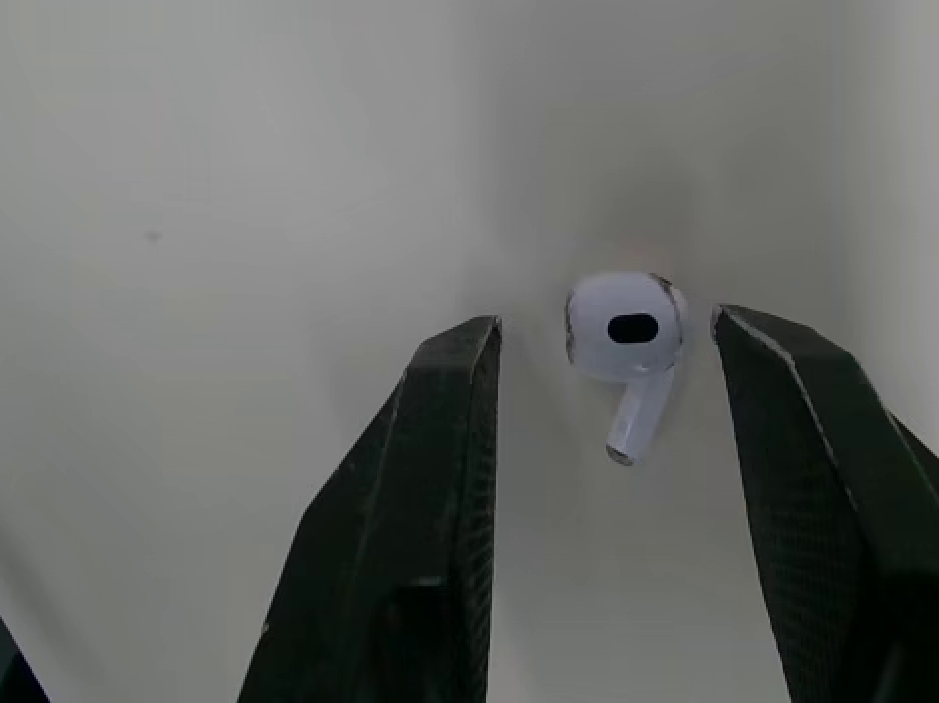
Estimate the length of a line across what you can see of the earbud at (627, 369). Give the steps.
True size ≈ 1.2 cm
Endpoints: (579, 369), (672, 369)
Size in pixels = 672 - 579 = 93 px
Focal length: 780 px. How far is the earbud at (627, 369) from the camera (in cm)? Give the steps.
Distance = focal length × true size / size in pixels = 780 × 1.2 / 93 = 10.1 cm
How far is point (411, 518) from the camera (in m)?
0.063
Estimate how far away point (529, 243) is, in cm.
10.3
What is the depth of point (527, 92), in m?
0.096
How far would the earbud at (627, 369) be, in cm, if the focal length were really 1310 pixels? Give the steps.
Distance = focal length × true size / size in pixels = 1310 × 1.2 / 93 = 16.9 cm
